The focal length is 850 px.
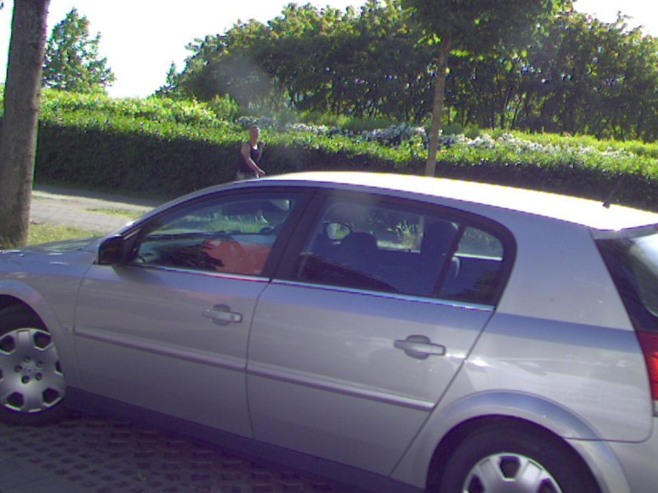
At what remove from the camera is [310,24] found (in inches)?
1288

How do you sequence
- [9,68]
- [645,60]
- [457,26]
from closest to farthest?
[9,68]
[457,26]
[645,60]

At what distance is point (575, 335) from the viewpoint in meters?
3.05

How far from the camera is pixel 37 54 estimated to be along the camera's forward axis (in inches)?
342

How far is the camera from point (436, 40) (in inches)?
433

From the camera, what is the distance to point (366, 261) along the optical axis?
3878 millimetres

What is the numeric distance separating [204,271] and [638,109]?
28358 mm

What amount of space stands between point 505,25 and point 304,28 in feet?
76.1

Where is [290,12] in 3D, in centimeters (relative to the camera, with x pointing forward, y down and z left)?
(3415, -904, 146)

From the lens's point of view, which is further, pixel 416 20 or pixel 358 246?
pixel 416 20

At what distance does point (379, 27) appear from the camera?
31039 millimetres

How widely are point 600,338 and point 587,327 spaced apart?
0.11 m

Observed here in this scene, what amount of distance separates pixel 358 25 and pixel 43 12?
23.4 m

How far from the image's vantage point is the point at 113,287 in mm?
4219

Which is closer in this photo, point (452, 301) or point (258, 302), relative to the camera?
point (452, 301)

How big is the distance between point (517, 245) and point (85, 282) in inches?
86.7

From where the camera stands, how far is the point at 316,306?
3.58m

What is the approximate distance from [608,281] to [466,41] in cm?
796

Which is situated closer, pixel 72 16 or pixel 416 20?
pixel 416 20

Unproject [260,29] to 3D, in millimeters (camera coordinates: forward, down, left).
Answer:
(33194, -8103, 2551)

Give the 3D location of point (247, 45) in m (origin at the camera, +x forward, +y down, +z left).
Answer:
(37.55, -8.51, 3.45)

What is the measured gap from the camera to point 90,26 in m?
44.7

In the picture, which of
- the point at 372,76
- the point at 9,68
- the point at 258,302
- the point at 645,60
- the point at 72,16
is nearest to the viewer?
the point at 258,302
